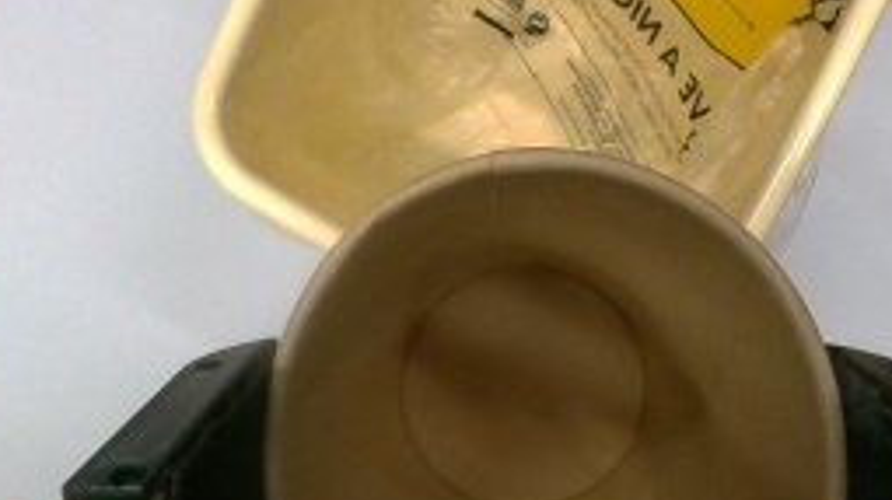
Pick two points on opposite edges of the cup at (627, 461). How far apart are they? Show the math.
Actual span ≈ 5.9 cm
Opposite edges: (267, 461), (841, 461)
Span in pixels = 841 - 267 = 574 px
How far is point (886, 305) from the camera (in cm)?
35.4
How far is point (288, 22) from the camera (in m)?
0.22
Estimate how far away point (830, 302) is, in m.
0.35
